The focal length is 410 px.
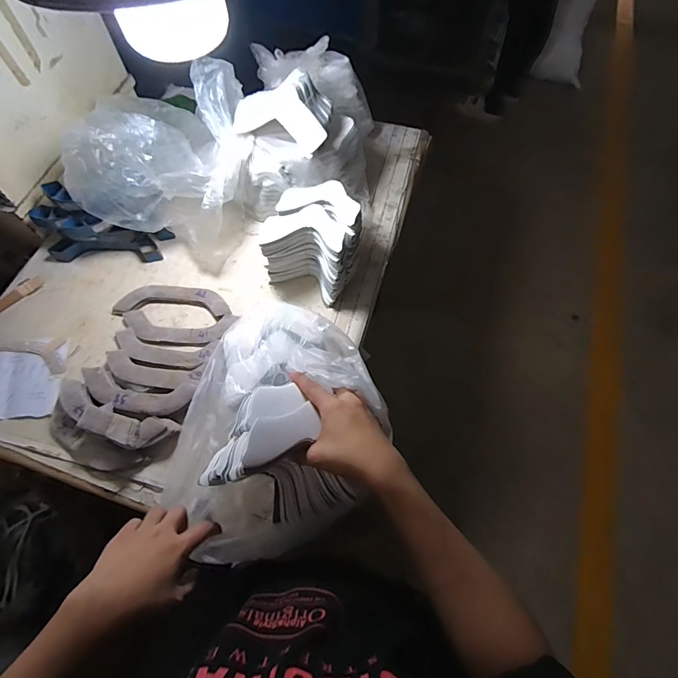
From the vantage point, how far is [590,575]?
151.4 centimetres

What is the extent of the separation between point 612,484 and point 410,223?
1332mm

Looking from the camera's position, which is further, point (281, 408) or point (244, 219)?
point (244, 219)

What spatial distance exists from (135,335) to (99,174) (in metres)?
0.304

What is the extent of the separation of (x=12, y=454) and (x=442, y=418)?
1.350m

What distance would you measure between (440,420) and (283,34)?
5.028 ft

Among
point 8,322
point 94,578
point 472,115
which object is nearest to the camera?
point 94,578

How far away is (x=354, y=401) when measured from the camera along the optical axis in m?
0.491

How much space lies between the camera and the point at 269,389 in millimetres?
493

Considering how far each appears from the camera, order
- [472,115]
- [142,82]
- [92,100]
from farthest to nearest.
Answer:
[472,115]
[142,82]
[92,100]

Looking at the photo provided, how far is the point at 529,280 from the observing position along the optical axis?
150.3 cm

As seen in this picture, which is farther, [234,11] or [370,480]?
[234,11]

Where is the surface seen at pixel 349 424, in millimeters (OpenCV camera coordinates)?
(11, 95, 453)

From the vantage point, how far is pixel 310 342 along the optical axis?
0.552 metres

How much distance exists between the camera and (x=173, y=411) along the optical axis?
0.708 m

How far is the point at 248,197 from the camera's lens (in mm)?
867

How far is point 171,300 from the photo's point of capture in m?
0.825

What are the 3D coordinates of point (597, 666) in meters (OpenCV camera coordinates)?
(0.851, 1.081, 1.348)

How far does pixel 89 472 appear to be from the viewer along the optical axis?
0.674 meters

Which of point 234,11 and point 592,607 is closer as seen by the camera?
point 234,11

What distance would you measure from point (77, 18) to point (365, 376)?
95.3cm

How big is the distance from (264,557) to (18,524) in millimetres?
895

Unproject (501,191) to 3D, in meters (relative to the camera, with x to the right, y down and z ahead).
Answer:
(0.628, -0.572, 1.583)
